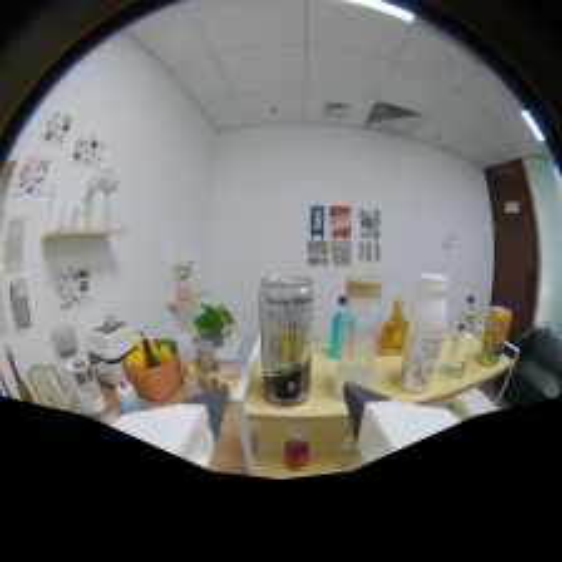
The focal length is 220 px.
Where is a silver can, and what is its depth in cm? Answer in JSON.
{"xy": [284, 302], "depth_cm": 19.7}
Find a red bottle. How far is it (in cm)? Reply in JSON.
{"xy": [297, 450], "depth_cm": 25.1}
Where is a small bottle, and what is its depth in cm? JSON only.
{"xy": [392, 334], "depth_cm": 32.2}
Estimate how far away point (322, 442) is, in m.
0.32
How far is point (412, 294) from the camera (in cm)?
198.7
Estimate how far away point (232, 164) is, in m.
1.92
